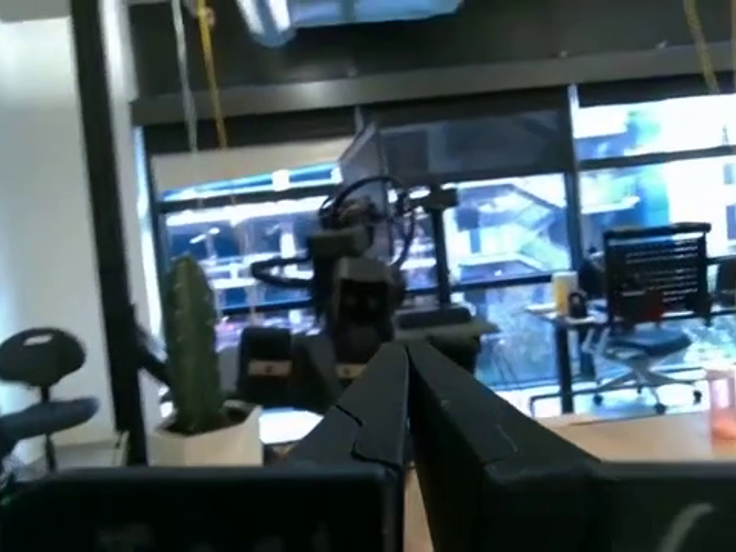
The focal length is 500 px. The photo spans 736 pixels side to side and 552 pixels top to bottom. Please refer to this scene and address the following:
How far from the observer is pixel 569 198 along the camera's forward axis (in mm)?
3816

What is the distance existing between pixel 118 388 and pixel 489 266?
337.0 cm

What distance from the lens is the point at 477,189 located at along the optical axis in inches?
150.31

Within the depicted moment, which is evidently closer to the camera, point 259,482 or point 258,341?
point 259,482

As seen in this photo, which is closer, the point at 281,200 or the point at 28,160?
the point at 28,160

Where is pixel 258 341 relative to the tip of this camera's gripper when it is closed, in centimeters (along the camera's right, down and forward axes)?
(-10.0, 3.5, 30.0)

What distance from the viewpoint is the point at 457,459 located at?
69mm

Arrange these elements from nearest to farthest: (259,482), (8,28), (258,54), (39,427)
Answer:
(259,482)
(39,427)
(8,28)
(258,54)

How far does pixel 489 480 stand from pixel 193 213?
3.93 m

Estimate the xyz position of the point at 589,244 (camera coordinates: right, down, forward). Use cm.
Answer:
(170.0, -24.2, 382.1)

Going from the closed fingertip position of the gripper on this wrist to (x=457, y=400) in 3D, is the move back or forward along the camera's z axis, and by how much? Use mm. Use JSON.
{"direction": "back", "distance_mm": 33}

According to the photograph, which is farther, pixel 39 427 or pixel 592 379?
pixel 592 379

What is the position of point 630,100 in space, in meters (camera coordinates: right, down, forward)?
(2.006, -1.341, 3.787)

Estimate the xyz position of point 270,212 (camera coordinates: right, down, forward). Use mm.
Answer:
(-729, -478, 3736)

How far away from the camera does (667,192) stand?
12.481ft

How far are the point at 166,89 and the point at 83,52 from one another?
3412mm

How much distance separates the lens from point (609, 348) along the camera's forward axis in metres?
3.37

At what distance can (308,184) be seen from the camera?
3756mm

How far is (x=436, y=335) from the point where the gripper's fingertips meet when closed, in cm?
105.2

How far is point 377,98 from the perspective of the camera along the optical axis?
12.329 ft

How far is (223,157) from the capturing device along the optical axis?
3.77m

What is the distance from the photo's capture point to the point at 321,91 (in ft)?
12.32

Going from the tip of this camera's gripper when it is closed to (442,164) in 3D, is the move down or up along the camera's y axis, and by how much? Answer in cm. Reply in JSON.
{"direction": "up", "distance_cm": 87.3}

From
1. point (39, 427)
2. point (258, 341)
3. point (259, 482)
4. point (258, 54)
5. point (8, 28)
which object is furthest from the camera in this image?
point (258, 54)

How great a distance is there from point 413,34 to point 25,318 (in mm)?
3310

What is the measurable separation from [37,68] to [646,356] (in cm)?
435.4

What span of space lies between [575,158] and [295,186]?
215.1 centimetres
